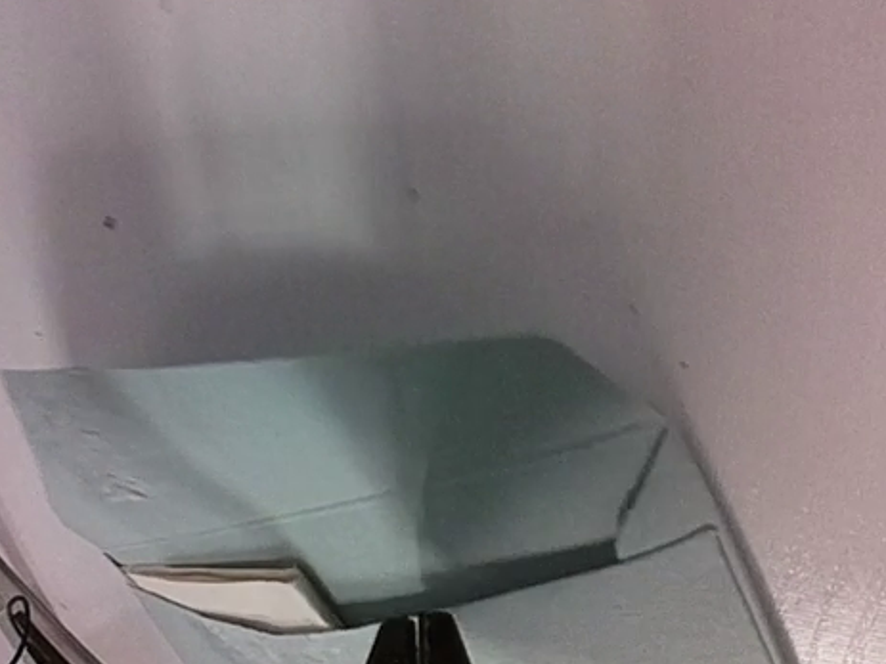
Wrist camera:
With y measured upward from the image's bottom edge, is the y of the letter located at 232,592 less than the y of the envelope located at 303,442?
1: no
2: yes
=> 2
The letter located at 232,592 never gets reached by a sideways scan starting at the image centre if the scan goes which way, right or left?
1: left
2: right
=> 2
